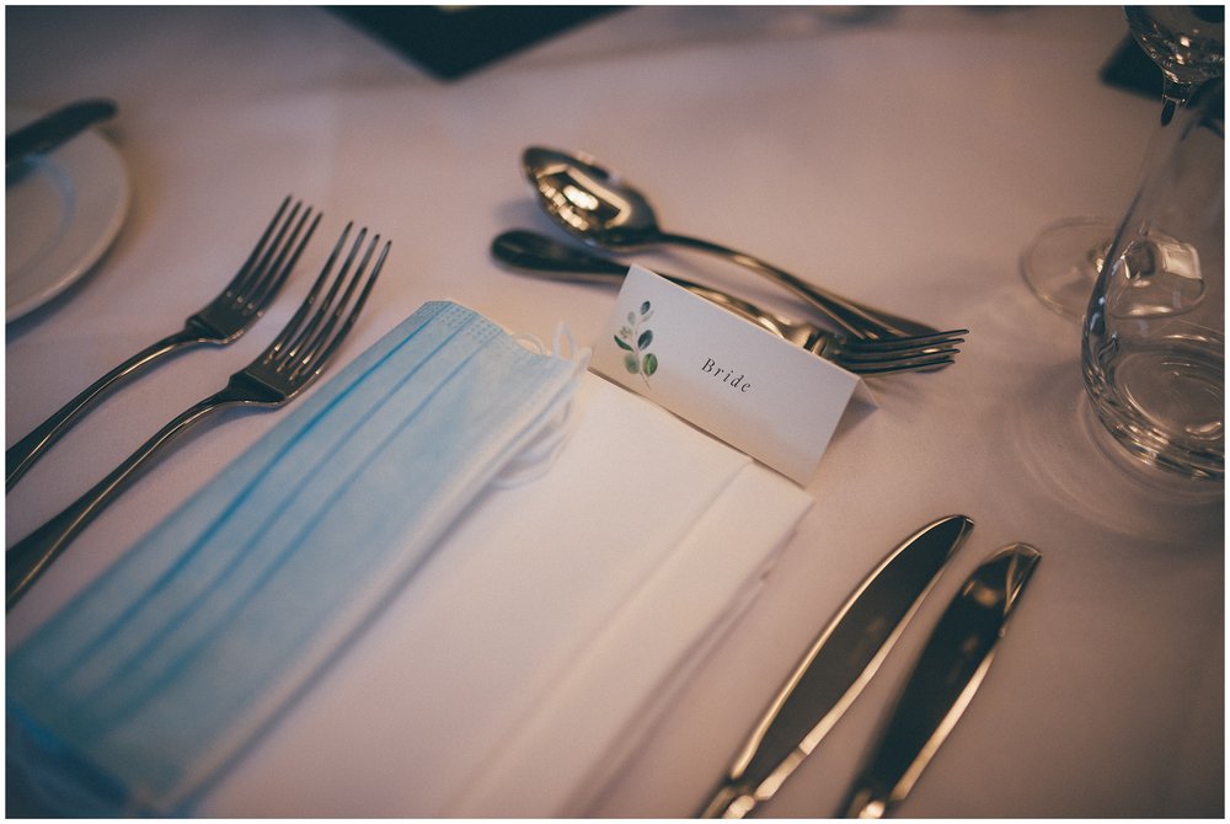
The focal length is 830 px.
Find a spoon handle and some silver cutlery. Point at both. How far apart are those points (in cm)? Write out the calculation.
Spoon handle: pixel (814, 294), depth ≈ 32.5 cm
Silver cutlery: pixel (790, 330), depth ≈ 30.9 cm
Gap across the image ≈ 2.0 cm
Depth gap = 32.5 - 30.9 = 1.6 cm
Distance = √(gap across the image² + depth gap²) = √(2.0² + 1.6²) = 2.6 cm
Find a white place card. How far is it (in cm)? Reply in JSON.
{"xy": [726, 374], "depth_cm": 27.3}
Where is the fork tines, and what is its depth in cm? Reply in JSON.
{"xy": [330, 310], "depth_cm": 32.4}
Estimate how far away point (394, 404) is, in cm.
24.5
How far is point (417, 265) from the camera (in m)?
0.350
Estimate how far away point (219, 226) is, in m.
0.360
